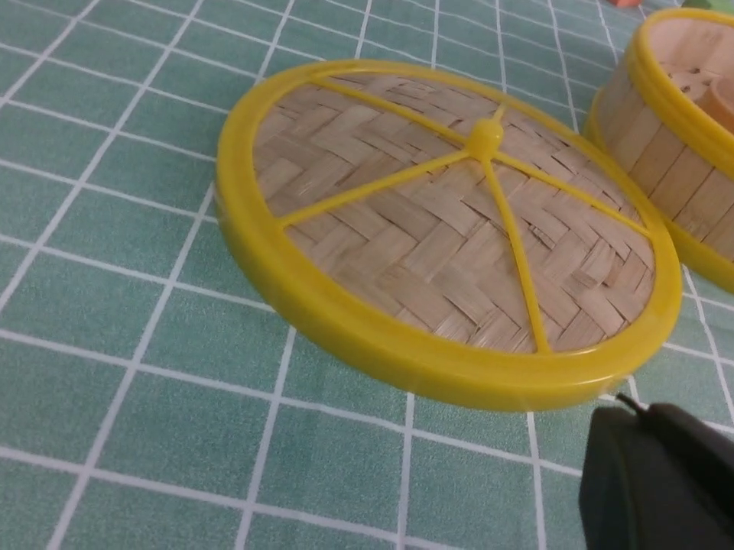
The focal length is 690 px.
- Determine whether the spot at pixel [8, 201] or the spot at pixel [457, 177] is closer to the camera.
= spot at pixel [8, 201]
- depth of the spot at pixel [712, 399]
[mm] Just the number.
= 293
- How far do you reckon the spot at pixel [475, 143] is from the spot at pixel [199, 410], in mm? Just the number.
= 162
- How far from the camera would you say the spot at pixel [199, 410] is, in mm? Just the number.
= 218
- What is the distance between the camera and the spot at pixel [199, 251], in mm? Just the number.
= 265
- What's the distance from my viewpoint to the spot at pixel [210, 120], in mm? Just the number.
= 324
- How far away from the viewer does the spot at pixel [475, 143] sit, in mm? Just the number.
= 297
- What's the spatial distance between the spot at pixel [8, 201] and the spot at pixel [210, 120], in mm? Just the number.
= 102
